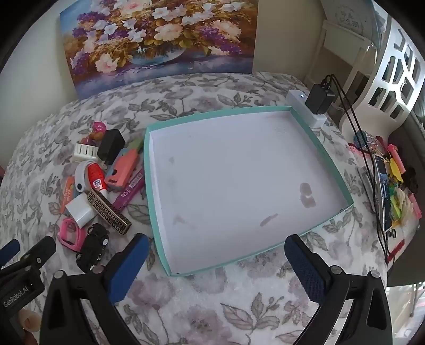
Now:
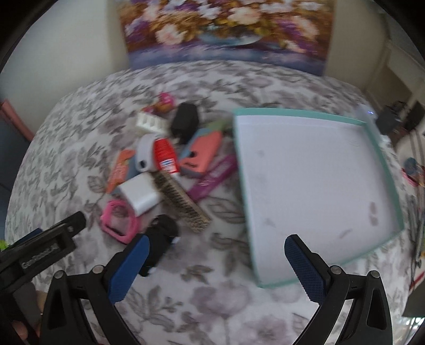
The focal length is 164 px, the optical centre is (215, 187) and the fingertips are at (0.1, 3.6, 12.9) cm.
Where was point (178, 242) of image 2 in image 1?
[109, 245]
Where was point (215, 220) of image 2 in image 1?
[134, 224]
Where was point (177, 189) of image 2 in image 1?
[101, 202]
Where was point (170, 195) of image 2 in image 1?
[98, 207]
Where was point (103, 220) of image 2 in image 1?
[60, 235]
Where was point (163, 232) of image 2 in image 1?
[97, 237]
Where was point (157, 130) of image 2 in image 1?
[89, 157]
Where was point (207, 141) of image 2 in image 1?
[125, 159]
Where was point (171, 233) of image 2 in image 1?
[102, 238]
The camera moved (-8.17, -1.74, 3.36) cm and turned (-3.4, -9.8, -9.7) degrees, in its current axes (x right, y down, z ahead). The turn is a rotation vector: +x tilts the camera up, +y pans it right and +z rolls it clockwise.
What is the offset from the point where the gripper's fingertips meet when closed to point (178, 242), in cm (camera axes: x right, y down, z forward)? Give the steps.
Same point in image 1: (109, 245)
Lens distortion: too large to triangulate
Depth ≈ 18.3 cm
Right of the camera ≈ -4.4 cm
Down from the camera ≈ 6.6 cm
Offset = (right, down, depth) - fingertips = (-4.4, 6.6, 18.3) - (0.1, 3.6, 12.9) = (-4.5, 3.0, 5.4) cm
Is that point where the fingertips would close? no
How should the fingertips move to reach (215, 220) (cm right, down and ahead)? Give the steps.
Same point in image 1: (134, 224)
Lens distortion: too large to triangulate
Depth ≈ 19.2 cm
Right of the camera ≈ -0.1 cm
Down from the camera ≈ 4.0 cm
Offset = (right, down, depth) - fingertips = (-0.1, 4.0, 19.2) - (0.1, 3.6, 12.9) = (-0.2, 0.4, 6.3) cm
Is that point where the fingertips would close? no
